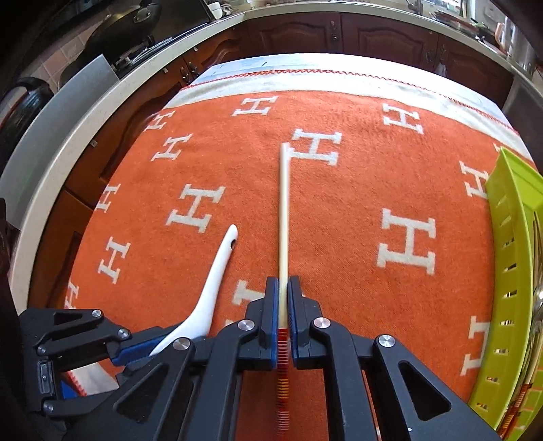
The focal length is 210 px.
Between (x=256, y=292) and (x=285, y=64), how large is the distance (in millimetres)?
363

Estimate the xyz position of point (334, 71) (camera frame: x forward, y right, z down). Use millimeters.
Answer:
(237, 80, -241)

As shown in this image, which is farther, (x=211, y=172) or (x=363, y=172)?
(x=211, y=172)

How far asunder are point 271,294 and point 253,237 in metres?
0.058

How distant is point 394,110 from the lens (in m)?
0.182

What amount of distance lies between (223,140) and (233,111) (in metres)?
0.057

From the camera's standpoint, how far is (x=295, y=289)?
0.106 m

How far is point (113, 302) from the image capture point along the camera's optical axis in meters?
0.147

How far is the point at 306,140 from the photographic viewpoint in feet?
0.587

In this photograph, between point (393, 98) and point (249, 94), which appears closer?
point (393, 98)

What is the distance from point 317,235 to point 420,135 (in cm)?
15.9

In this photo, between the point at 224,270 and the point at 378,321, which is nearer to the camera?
the point at 378,321

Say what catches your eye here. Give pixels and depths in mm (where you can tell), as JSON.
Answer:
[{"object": "green slotted tray", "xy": [509, 258]}, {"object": "tabletop", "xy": [339, 76], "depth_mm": 229}, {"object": "chopstick", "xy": [283, 217], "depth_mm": 148}]

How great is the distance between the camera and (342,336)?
0.231 ft

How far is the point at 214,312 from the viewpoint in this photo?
5.15 inches

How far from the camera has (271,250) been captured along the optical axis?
14.2cm

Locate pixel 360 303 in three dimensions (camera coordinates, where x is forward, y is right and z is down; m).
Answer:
(0.117, 0.049, 0.044)

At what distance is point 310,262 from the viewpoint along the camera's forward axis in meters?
0.134
